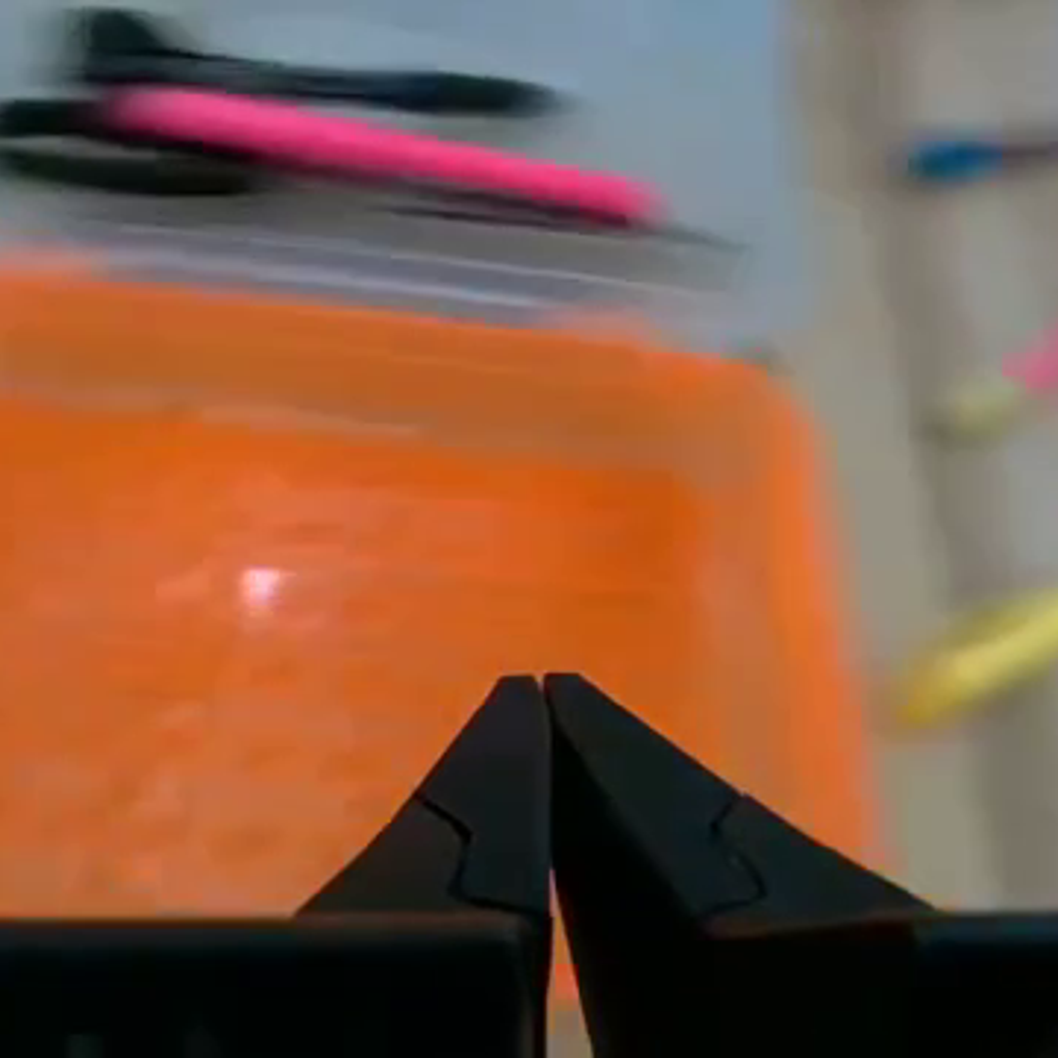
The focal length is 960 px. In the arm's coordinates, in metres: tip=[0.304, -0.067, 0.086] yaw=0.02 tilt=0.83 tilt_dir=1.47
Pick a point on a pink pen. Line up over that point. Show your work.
Pink pen: pixel (383, 142)
Where the gripper would land: (437, 842)
Error right in the image ≈ -0.018 m
Error up in the image ≈ 0.169 m
Image right, in the arm's axes = (cos(yaw), sin(yaw)) = (cos(0.02), sin(0.02)) = (1.000, 0.020)
Image up, in the arm's axes = (-sin(yaw), cos(yaw)) = (-0.020, 1.000)
Move = error right × image right + error up × image up = -0.018 × (1.000, 0.020) + 0.169 × (-0.020, 1.000) = (-0.021, 0.169) m
Target = tip + move = (0.304, -0.067) + (-0.021, 0.169) = (0.283, 0.102) m
Distance to move = √((-0.021)² + 0.169²) = 0.170 m
Lined up before the move (within 0.02 m)? 0.170 ≥ 0.02, so no
